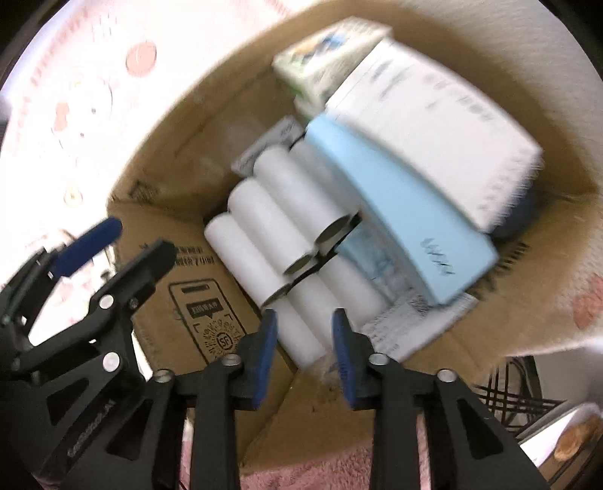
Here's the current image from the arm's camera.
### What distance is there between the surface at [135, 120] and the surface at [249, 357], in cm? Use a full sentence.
The surface at [135, 120] and the surface at [249, 357] are 55.7 cm apart.

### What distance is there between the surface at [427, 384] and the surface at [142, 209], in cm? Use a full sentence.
The surface at [427, 384] and the surface at [142, 209] are 31.5 cm apart.

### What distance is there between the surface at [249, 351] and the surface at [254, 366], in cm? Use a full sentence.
The surface at [249, 351] and the surface at [254, 366] are 0.9 cm apart.

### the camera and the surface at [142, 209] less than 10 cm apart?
no

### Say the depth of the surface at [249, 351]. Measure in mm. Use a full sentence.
The surface at [249, 351] lies at roughly 79 mm from the camera.

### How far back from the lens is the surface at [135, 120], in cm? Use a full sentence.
Looking through the camera, the surface at [135, 120] is about 35.5 cm away.

